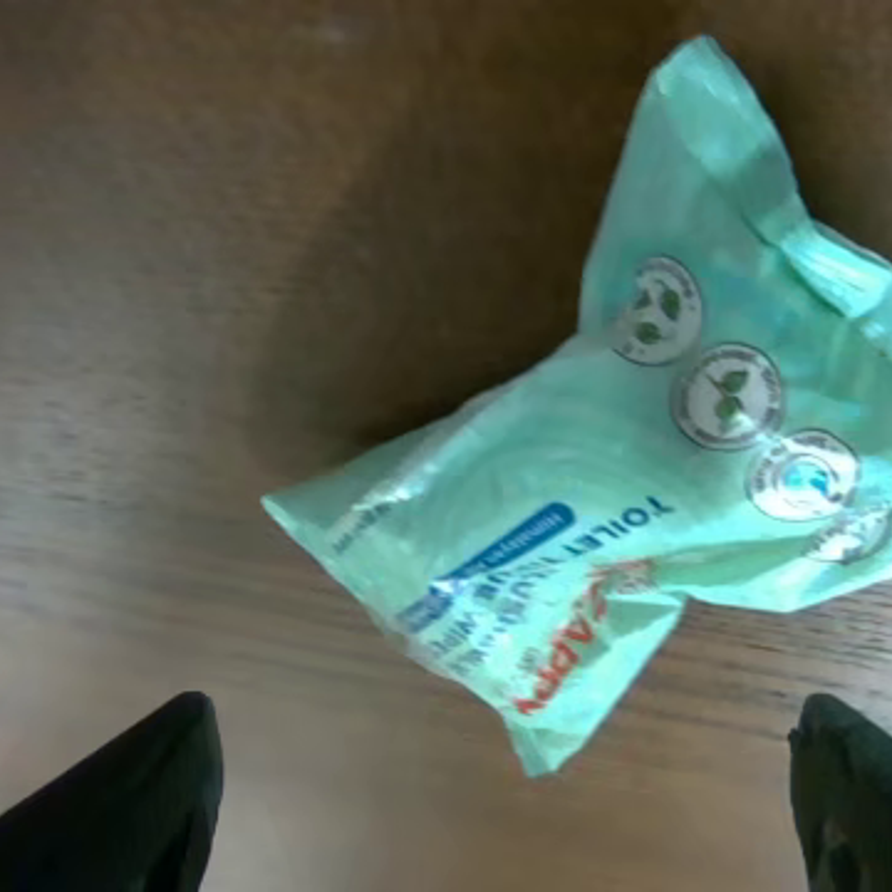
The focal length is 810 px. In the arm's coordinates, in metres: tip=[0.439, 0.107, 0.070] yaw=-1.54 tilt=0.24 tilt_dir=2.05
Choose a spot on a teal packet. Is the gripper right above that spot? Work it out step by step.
Teal packet: at (737, 457)
Where the gripper would land: (542, 566)
Error right in the image ≈ 0.026 m
Error up in the image ≈ 0.021 m
Image right, in the arm's axes = (cos(yaw), sin(yaw)) = (cos(-1.54), sin(-1.54)) = (0.031, -1.000)
Image up, in the arm's axes = (-sin(yaw), cos(yaw)) = (1.000, 0.031)
Move = error right * image right + error up * image up = 0.026 * (0.031, -1.000) + 0.021 * (1.000, 0.031) = (0.022, -0.025) m
Goal = tip + move = (0.439, 0.107) + (0.022, -0.025) = (0.461, 0.082) m
Distance to move = sqrt(0.022^2 + (-0.025)^2) = 0.033 m
Lined up (within 0.02 m)? 0.033 >= 0.02, so no
